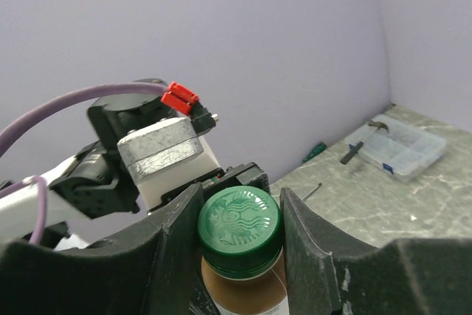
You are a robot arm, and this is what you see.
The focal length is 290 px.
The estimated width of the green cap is 3.5 cm.
